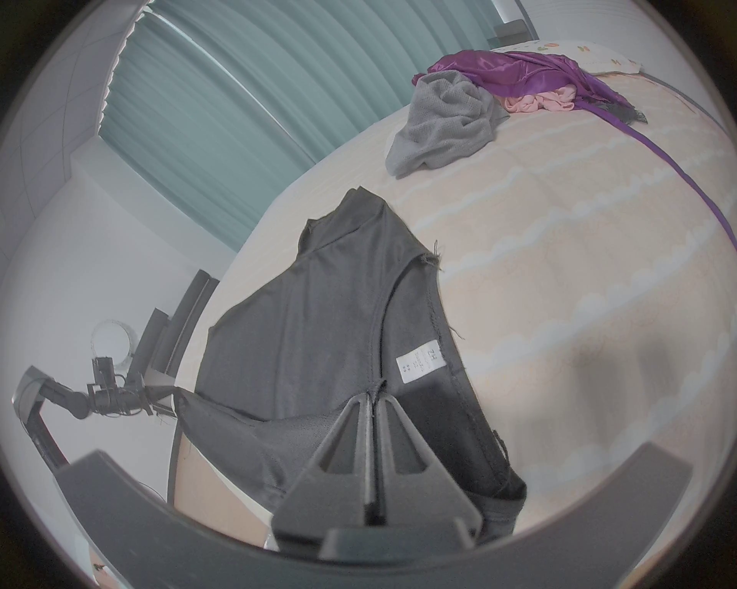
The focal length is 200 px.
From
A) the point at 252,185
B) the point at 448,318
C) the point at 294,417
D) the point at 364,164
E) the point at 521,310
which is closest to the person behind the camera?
the point at 521,310

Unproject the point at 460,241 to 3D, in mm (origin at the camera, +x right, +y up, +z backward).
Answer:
(83, 48, -166)

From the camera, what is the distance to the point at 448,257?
16.5cm

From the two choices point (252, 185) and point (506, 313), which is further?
point (252, 185)

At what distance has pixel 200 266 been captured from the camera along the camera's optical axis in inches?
74.97

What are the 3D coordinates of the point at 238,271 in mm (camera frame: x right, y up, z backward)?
(-494, 88, -676)

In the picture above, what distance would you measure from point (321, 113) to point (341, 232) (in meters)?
1.449

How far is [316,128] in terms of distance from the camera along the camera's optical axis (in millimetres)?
1157

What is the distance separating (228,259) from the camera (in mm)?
2241

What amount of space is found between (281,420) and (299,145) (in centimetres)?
174.3

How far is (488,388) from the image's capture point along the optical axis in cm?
10.2

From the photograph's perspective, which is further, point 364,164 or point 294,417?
point 364,164

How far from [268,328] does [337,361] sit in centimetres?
16.6

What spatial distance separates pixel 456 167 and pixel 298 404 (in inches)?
13.24

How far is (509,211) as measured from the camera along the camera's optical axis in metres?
0.148

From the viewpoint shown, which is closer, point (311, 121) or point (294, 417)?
point (294, 417)

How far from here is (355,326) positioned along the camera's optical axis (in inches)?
7.12

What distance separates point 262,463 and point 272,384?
0.088 m

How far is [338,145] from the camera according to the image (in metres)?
1.262

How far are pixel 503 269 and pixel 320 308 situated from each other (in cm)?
18.6

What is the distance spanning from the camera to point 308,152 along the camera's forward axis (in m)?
1.311

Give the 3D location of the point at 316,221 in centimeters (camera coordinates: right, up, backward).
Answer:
(-9.7, 13.8, -35.6)

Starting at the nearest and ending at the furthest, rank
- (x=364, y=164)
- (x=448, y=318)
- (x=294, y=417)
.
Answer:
(x=448, y=318)
(x=294, y=417)
(x=364, y=164)
